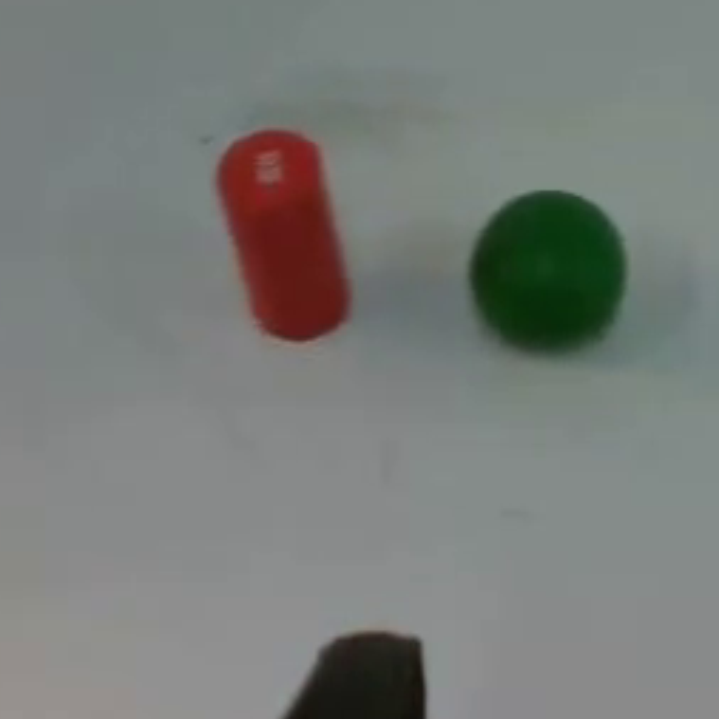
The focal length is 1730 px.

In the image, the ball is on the right.
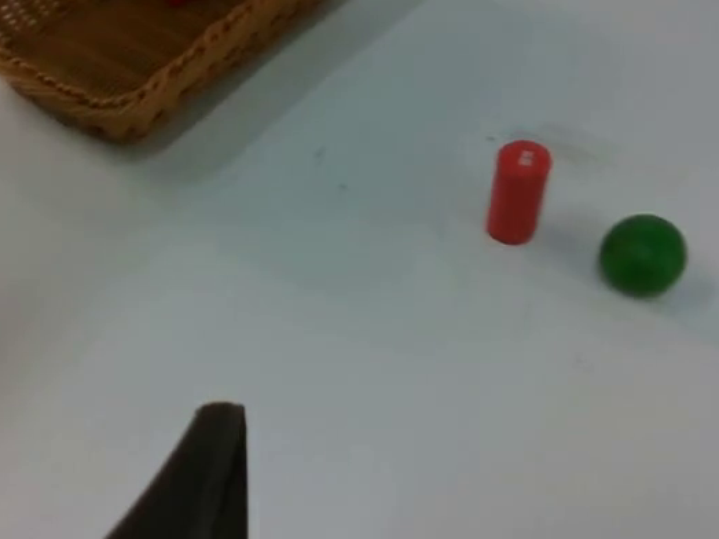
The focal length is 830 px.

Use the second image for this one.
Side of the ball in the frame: right.
